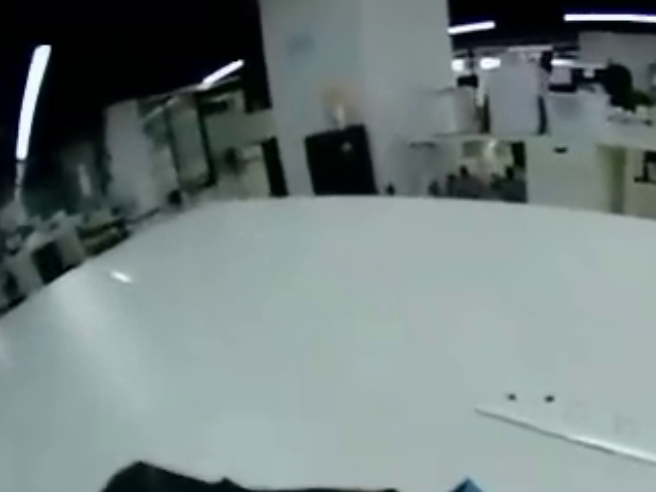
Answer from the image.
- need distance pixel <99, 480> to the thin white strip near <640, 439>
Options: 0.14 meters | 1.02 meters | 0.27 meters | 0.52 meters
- 0.52 meters
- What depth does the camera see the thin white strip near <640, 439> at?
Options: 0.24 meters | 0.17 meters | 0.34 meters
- 0.24 meters
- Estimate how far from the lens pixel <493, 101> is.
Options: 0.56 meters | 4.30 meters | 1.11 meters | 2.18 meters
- 2.18 meters
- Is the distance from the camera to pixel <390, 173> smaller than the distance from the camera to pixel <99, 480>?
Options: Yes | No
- No
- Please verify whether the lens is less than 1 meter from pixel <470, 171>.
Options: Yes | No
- No
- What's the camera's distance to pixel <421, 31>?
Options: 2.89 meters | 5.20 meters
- 2.89 meters
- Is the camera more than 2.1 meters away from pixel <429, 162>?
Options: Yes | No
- Yes
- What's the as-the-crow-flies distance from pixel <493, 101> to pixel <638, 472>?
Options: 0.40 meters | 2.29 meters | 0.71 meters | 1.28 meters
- 2.29 meters
